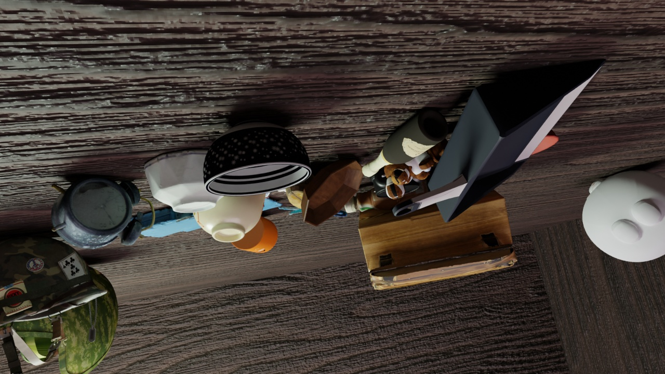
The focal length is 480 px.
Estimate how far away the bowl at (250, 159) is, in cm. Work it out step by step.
Opposite edges: (203, 161), (309, 161)
True size parallel to the image plane ≈ 12.1 cm
Size in the image = 309 - 203 = 106 px
Depth = focal length × true size / size in the image = 480 × 12.1 / 106 = 54.8 cm
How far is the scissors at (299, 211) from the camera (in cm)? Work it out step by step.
Opposite edges: (279, 209), (347, 213)
True size parallel to the image plane ≈ 13.3 cm
Size in the image = √((347 - 279)² + (213 - 209)²) = 68 px
Depth = focal length × true size / size in the image = 480 × 13.3 / 68 = 93.9 cm
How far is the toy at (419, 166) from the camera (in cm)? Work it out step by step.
Opposite edges: (384, 172), (446, 144)
True size parallel to the image plane ≈ 10.3 cm
Size in the image = √((446 - 384)² + (172 - 144)²) = 68 px
Depth = focal length × true size / size in the image = 480 × 10.3 / 68 = 72.7 cm
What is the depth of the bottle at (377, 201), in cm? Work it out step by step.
Opposite edges: (346, 203), (425, 191)
True size parallel to the image plane ≈ 15.9 cm
Size in the image = √((425 - 346)² + (203 - 191)²) = 80 px
Depth = focal length × true size / size in the image = 480 × 15.9 / 80 = 95.4 cm
